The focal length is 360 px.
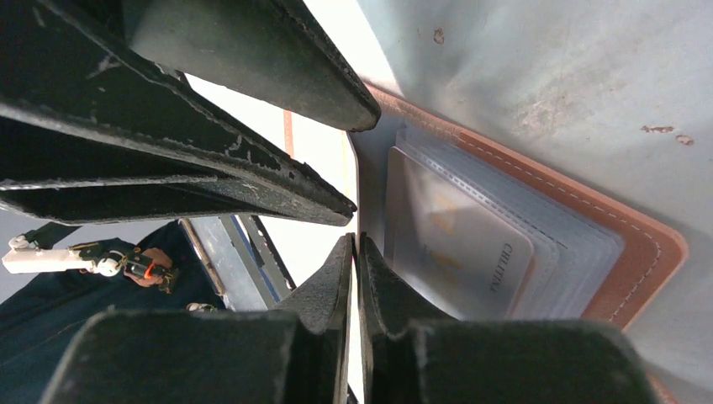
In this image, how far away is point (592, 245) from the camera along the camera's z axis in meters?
0.082

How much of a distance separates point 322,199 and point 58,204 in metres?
0.067

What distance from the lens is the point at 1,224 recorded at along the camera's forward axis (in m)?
1.429

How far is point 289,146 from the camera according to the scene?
20.2 cm

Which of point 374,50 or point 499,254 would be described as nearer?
point 499,254

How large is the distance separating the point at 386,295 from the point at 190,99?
0.059m

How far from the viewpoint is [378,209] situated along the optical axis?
5.35 inches

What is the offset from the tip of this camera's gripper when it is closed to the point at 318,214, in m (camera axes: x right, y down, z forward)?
(-0.010, -0.014, -0.050)

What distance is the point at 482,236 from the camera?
0.320 ft

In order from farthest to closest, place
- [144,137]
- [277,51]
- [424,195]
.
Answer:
[424,195]
[277,51]
[144,137]

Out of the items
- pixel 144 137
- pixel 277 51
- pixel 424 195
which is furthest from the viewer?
pixel 424 195

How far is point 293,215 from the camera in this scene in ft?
0.336

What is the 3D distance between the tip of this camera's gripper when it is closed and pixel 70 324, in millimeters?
937

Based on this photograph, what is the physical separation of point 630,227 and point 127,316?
3.70 inches

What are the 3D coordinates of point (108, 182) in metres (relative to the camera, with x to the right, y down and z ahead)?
(-0.054, -0.004, 0.078)

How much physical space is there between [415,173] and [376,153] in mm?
22

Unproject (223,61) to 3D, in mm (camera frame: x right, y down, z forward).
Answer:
(-37, -38, 98)

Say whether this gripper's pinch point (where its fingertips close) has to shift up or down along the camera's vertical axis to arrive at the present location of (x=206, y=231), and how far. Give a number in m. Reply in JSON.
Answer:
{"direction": "down", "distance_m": 0.027}

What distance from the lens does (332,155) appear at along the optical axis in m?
0.156

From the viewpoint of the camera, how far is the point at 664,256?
7.7 centimetres

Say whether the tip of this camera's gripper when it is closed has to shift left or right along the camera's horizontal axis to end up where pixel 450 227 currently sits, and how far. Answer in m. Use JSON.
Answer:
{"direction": "right", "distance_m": 0.028}

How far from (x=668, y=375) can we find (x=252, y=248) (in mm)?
334

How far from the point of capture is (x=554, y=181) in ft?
0.294

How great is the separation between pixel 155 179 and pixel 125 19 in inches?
1.74

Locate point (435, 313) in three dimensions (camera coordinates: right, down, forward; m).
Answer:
(0.016, 0.023, 0.076)

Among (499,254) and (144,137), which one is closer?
(144,137)

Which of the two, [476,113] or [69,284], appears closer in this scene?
[476,113]
